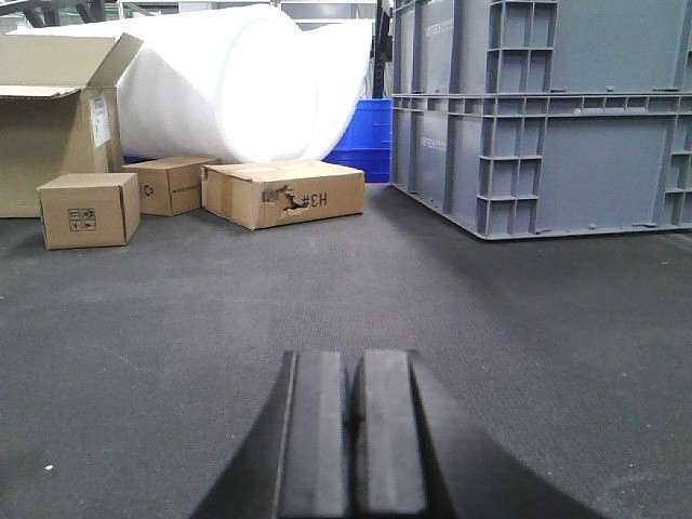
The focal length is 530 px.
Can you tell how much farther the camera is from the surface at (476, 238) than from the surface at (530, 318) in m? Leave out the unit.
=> 0.290
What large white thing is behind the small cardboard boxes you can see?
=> A large white roll of material is behind the small cardboard boxes.
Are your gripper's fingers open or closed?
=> Closed or nearly closed
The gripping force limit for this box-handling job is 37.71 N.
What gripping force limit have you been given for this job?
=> The gripping force limit is 37.71 N.
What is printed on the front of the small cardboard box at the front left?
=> Dark handling symbols in a grid
